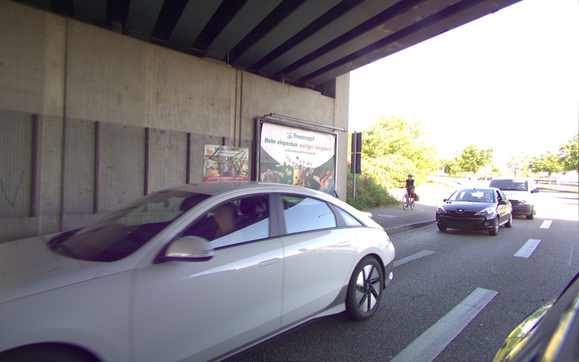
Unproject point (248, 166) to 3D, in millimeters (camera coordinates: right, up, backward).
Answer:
(-1176, 346, -9344)

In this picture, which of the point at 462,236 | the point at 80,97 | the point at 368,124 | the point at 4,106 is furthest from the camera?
the point at 368,124

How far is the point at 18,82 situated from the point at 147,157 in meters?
2.72

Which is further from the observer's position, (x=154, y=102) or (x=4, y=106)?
(x=154, y=102)

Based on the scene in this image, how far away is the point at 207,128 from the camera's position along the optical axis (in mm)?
8448

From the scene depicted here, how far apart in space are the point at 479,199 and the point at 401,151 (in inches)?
1914

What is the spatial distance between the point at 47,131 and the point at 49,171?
79 cm

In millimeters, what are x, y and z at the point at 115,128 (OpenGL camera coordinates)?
(-3948, 1088, -6962)

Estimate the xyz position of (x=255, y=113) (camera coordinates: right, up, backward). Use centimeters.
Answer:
(-95, 195, -950)

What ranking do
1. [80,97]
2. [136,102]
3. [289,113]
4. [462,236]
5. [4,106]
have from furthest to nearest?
[289,113]
[462,236]
[136,102]
[80,97]
[4,106]

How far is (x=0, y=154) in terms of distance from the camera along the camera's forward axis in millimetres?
5704

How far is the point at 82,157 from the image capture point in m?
6.54

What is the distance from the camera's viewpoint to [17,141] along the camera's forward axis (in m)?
5.88

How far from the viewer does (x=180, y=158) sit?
7.96 metres

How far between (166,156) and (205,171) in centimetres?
112

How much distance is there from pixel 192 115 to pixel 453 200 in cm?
861

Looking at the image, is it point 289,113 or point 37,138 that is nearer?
point 37,138

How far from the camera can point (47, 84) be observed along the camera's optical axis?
6199 millimetres

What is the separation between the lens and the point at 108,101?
6.85 metres

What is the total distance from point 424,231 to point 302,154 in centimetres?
464

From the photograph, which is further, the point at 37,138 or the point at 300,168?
the point at 300,168

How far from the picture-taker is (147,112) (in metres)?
7.41

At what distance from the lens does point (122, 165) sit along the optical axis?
7.06m
